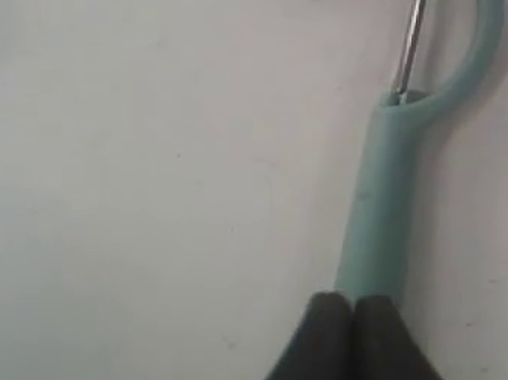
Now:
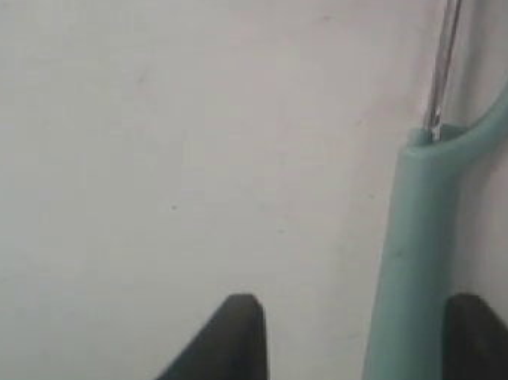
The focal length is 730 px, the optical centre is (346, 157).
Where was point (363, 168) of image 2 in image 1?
[341, 127]
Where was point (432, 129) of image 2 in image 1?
[400, 95]
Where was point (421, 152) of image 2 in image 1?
[389, 109]
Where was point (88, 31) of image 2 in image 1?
[117, 3]
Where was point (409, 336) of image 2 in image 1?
[373, 267]
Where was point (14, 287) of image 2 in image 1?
[36, 221]
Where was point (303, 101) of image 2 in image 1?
[294, 69]
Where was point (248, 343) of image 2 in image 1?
on the gripper
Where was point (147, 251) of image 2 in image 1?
[154, 194]
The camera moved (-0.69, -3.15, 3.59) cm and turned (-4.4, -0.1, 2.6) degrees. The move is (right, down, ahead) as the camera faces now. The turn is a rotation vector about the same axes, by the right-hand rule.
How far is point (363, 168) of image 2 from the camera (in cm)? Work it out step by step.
In image 1: (341, 127)
Lens distortion: small
With the camera's turn undone = (341, 127) rotated by (4.4, 0.1, -2.6) degrees = (340, 71)
Parallax in y = 71 - 168 = -97 px
Pixels from centre = 71 - 157 = -86 px
Depth = (focal length * move down - pixels from centre * move ahead) / parallax = (730 * (-3.15) - (-86) * 3.59) / (-97) = (-2299.5 - (-308.74)) / (-97) = -1990.76 / (-97) = 20.5 cm
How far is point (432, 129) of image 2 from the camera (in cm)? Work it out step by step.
In image 1: (400, 95)
Lens distortion: small
With the camera's turn undone = (400, 95) rotated by (4.4, 0.1, -2.6) degrees = (398, 36)
Parallax in y = 36 - 129 = -93 px
Pixels from centre = 36 - 157 = -121 px
Depth = (focal length * move down - pixels from centre * move ahead) / parallax = (730 * (-3.15) - (-121) * 3.59) / (-93) = (-2299.5 - (-434.39)) / (-93) = -1865.11 / (-93) = 20.1 cm
